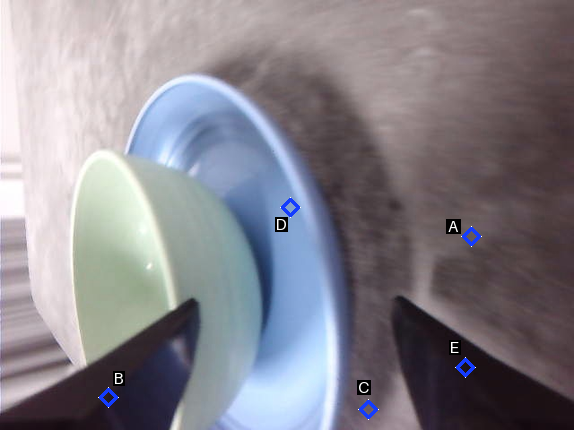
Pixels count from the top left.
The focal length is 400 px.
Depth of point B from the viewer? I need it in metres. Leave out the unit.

0.074

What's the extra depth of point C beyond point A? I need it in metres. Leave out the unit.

0.035

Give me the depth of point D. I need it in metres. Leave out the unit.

0.178

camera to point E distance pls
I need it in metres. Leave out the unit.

0.081

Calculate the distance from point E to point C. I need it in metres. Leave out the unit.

0.086

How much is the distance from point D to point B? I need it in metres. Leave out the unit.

0.114

